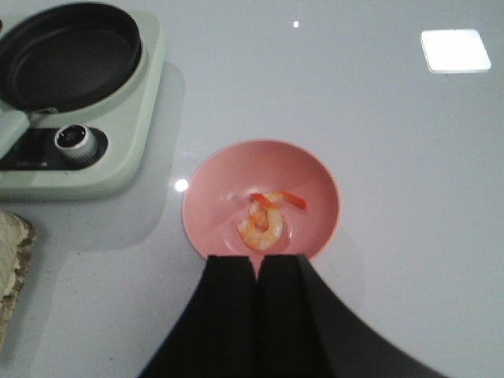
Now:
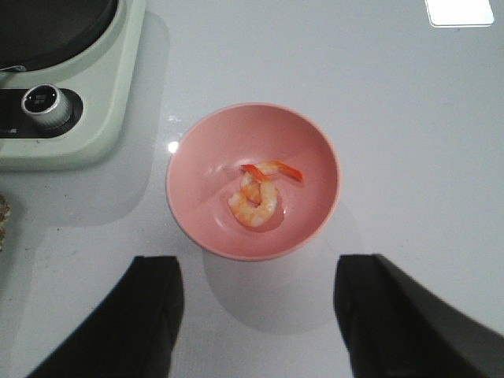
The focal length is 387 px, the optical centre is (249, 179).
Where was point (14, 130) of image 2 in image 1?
[45, 163]
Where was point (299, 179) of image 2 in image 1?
[303, 207]
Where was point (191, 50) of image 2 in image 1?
[204, 94]
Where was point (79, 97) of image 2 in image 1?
[104, 135]
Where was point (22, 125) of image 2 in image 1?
[52, 159]
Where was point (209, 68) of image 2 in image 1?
[220, 109]
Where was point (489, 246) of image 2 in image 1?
[483, 270]
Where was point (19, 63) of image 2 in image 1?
[52, 105]
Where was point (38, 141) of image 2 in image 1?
[66, 173]
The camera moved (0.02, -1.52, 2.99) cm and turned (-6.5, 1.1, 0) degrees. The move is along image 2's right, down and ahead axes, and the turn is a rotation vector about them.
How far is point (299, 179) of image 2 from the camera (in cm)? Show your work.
In image 1: (303, 207)
Lens distortion: small
With the camera's turn undone = (303, 207) rotated by (6.5, -1.1, 0) degrees = (295, 163)
Disparity in y = 163 − 179 = -16 px
Pixels from centre = 163 − 179 = -16 px
Depth = (focal length × move down − pixels from centre × move ahead) ÷ disparity = (387 × (-1.52) − (-16) × 2.99) ÷ (-16) = (-588.24 − (-47.84)) ÷ (-16) = -540.4 ÷ (-16) = 33.8 cm
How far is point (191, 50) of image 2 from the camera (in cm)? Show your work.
In image 1: (204, 94)
Lens distortion: small
With the camera's turn undone = (204, 94) rotated by (6.5, -1.1, 0) degrees = (195, 46)
Disparity in x = 195 − 191 = 4 px, too small to triangulate
Depth by eye ≈ 43.8 cm
